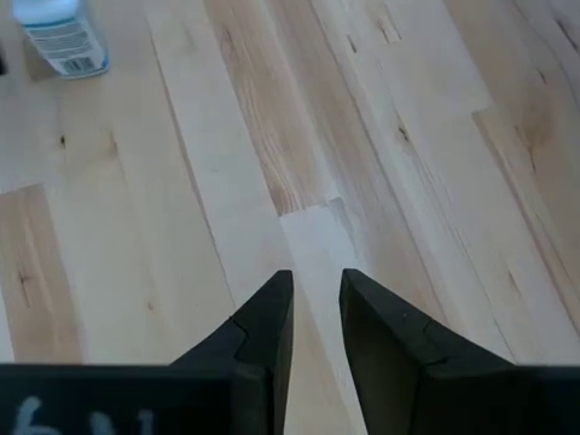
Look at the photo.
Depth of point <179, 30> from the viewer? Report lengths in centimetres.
Maybe 28.6 centimetres.
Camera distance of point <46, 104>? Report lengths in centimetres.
I'd say 26.7 centimetres.
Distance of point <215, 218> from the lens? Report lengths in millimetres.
That's 254 millimetres.
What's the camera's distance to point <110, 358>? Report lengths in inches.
About 9.1 inches.
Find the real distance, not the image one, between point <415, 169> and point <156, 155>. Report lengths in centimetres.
The distance is about 17.5 centimetres.
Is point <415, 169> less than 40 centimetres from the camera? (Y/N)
Y
